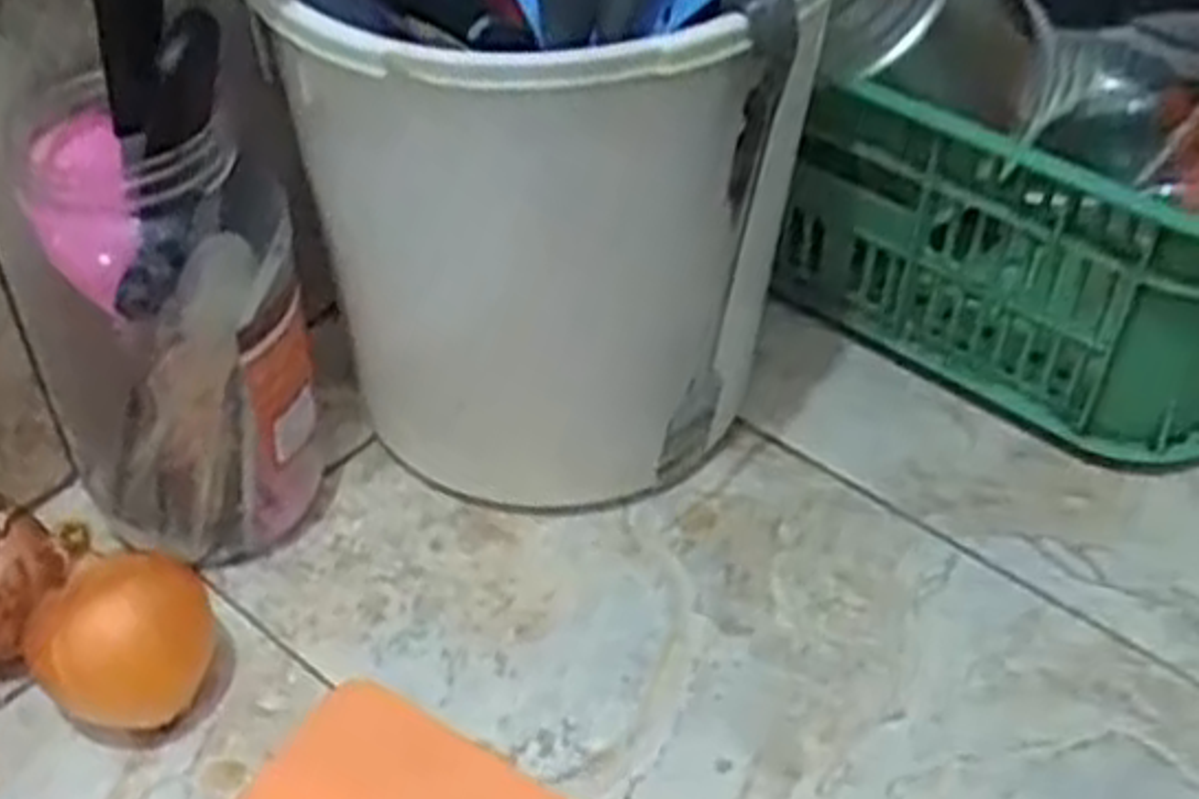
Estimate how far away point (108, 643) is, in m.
0.561
